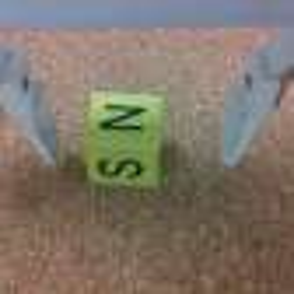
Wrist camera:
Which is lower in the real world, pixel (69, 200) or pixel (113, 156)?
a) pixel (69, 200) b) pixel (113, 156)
a
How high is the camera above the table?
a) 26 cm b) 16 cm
b
